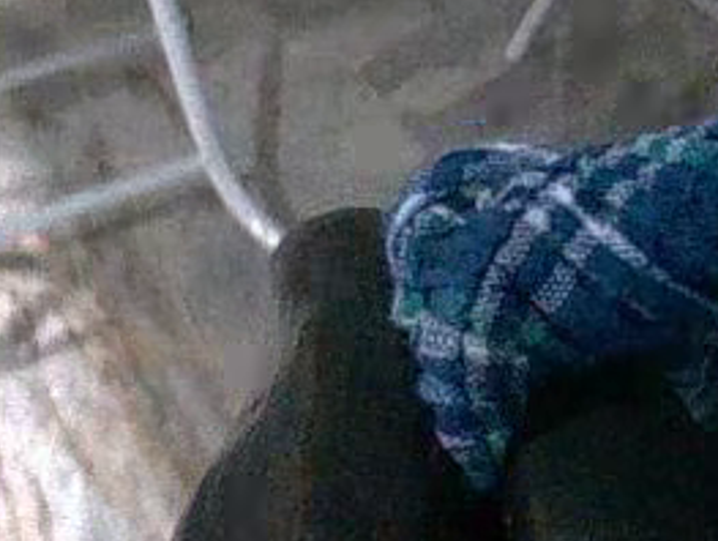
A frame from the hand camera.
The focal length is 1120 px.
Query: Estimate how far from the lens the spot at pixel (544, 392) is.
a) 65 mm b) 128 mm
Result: a
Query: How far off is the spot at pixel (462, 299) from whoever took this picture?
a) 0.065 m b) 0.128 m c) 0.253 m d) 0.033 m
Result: a
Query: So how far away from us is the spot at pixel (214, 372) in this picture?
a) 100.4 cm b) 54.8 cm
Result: a
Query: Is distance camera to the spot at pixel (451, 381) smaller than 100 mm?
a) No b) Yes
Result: b
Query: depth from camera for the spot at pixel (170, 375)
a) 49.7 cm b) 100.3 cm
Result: b
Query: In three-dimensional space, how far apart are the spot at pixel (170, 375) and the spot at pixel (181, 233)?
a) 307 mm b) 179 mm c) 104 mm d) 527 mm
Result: b
